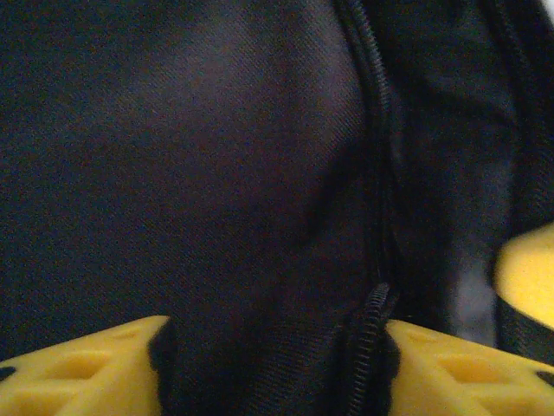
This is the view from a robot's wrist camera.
Give the straight-line distance between the bag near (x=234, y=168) and the tool tip. A rough figure will do.
7 cm

